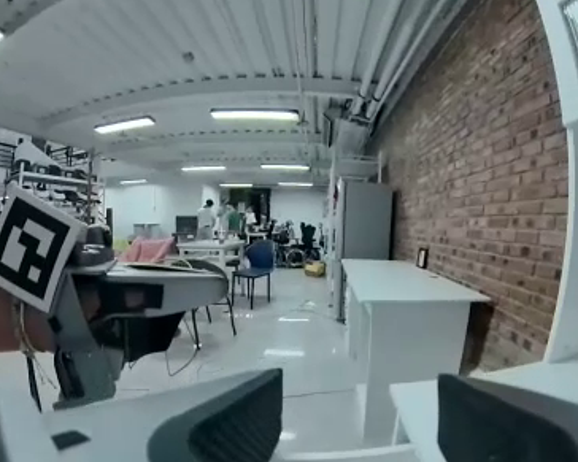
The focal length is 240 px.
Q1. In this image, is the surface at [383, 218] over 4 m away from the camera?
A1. No.

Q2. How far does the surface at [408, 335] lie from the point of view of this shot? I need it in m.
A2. Roughly 0.86 m from the viewpoint.

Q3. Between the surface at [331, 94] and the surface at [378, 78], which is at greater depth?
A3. The more distant is the surface at [331, 94].

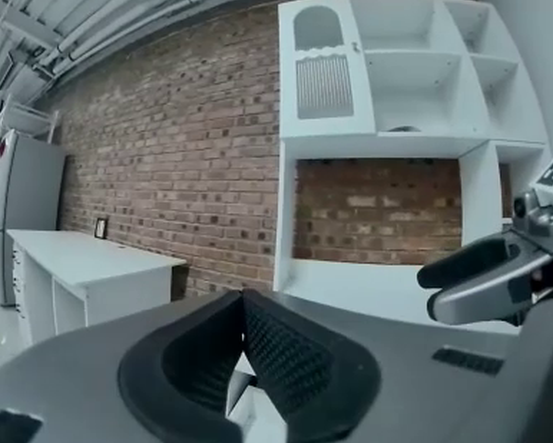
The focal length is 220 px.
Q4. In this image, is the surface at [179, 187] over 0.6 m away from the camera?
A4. Yes.

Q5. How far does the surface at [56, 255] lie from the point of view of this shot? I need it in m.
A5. Roughly 0.70 m from the viewpoint.

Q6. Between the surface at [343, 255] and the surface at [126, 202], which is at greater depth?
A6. The more distant is the surface at [126, 202].

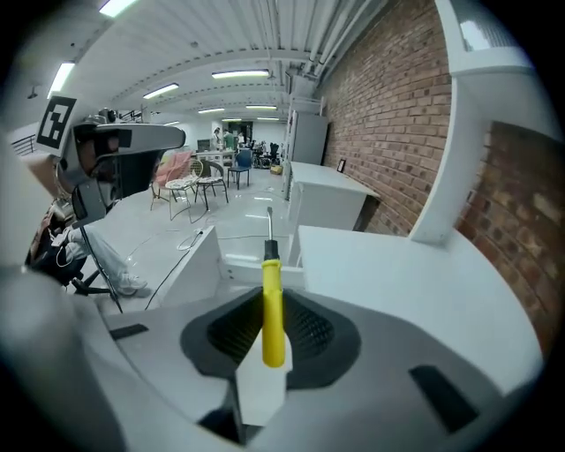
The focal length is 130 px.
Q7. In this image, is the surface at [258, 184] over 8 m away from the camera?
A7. No.

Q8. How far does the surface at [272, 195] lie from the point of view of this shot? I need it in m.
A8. Roughly 2.65 m from the viewpoint.

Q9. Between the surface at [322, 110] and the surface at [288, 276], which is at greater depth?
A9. The more distant is the surface at [322, 110].

